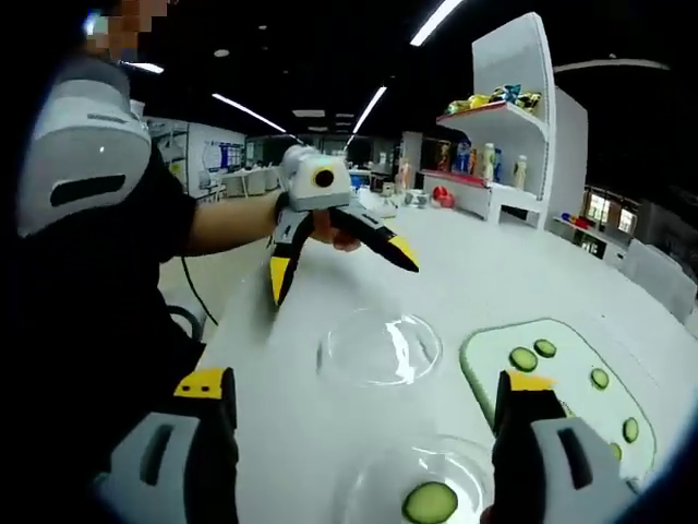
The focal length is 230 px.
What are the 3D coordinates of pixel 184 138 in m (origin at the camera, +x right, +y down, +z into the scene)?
(-3.873, -2.730, 3.311)

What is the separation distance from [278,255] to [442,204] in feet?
3.054

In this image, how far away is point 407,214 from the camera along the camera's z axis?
80.3 centimetres

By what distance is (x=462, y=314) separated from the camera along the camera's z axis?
26.3cm

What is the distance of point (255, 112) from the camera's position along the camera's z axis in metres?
4.777

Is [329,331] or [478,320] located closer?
[329,331]

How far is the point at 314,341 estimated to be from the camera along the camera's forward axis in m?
0.212

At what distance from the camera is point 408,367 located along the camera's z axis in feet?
0.616

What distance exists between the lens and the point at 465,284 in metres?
0.336

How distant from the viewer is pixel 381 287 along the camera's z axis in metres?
0.318

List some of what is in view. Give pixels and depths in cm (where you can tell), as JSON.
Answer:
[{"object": "dish", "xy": [382, 491]}, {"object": "table", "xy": [513, 272], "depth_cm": 39.2}, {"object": "lid", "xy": [381, 349], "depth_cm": 20.7}, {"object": "white shelf", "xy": [507, 132], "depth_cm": 88.5}, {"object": "board", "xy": [567, 378]}]

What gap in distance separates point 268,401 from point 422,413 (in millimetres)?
117

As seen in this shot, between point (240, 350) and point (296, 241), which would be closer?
point (240, 350)

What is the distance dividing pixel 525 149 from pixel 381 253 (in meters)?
1.131

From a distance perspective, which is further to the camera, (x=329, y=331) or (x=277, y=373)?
(x=329, y=331)

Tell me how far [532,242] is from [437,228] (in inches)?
14.57

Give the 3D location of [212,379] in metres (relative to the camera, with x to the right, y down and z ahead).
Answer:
(-0.066, 0.051, 0.076)

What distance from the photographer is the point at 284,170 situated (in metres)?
0.262
